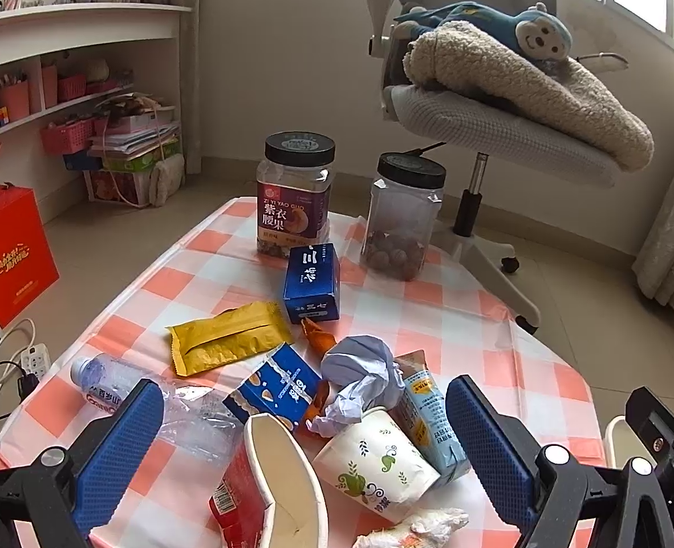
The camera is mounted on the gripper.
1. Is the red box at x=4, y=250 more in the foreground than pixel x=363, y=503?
No
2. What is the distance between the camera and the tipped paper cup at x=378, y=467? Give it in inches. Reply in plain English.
Somewhere near 9.0 inches.
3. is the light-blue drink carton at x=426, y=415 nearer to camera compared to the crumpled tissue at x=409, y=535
No
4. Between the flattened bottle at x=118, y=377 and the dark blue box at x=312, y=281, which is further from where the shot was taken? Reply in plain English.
The more distant is the dark blue box.
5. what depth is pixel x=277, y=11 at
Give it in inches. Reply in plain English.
Around 39.8 inches.
